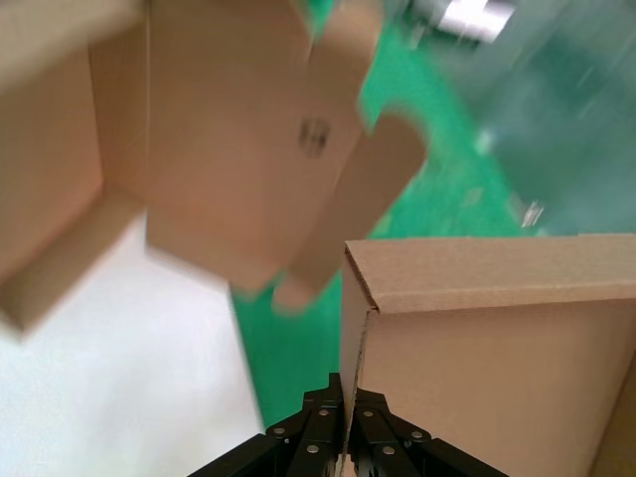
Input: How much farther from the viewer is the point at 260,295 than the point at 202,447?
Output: 0.099 m
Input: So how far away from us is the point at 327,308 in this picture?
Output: 0.453 m
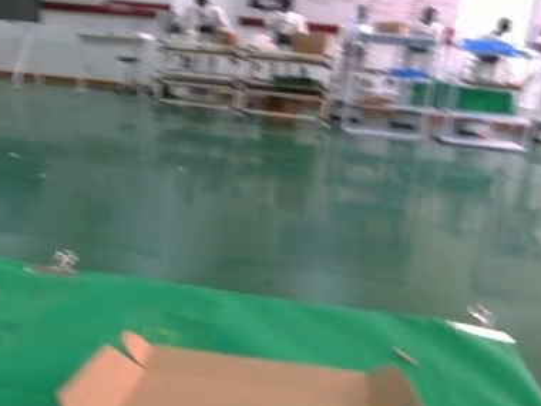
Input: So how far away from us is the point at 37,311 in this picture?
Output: 0.625 m
